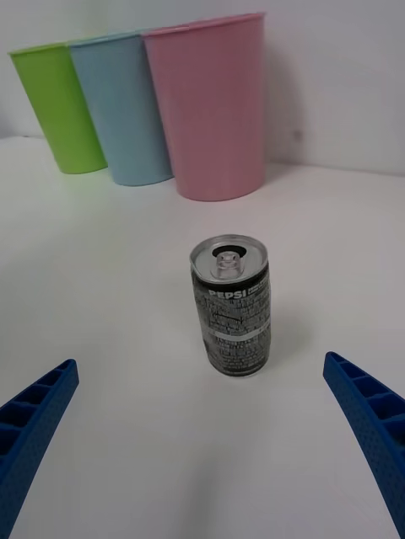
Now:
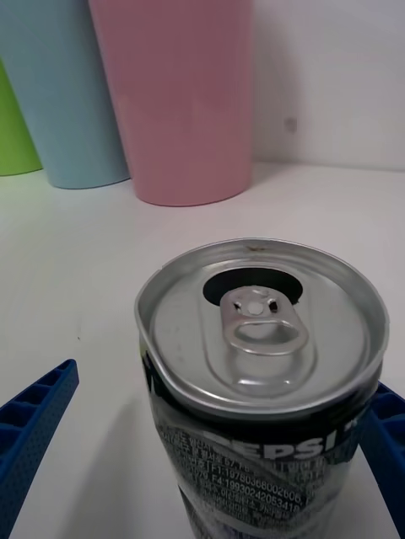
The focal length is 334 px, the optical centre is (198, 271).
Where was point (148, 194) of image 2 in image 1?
[187, 192]
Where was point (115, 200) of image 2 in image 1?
[163, 195]
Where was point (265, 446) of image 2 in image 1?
[225, 293]
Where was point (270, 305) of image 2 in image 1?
[233, 257]
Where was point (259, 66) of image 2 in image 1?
[272, 91]
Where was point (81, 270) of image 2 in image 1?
[145, 245]
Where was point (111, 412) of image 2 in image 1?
[170, 319]
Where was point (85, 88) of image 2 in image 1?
[143, 114]
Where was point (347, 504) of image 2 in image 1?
[280, 355]
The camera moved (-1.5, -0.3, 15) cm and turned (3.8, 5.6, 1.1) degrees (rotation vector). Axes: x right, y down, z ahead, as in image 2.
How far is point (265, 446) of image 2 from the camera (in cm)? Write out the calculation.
Same point in image 1: (225, 293)
Lens distortion: small
Corrected for the turn = (225, 293) rotated by (-3.8, -5.6, -1.1) degrees = (193, 315)
Parallax in y = 315 - 446 = -131 px
Pixels from centre = 315 - 271 = 44 px
Depth = (focal length * move down - pixels from centre * move ahead) / parallax = (334 * (-0.3) - 44 * 15) / (-131) = (-100.2 - 660) / (-131) = -760.2 / (-131) = 5.8 cm
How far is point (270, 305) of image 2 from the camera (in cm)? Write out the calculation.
Same point in image 1: (233, 257)
Lens distortion: small
Corrected for the turn = (233, 257) rotated by (-3.8, -5.6, -1.1) degrees = (200, 279)
Parallax in x = 200 - 270 = -70 px
Pixels from centre = 200 - 198 = 2 px
Depth = (focal length * move right - pixels from centre * move ahead) / parallax = (334 * (-1.5) - 2 * 15) / (-70) = (-501 - 30) / (-70) = -531 / (-70) = 7.6 cm
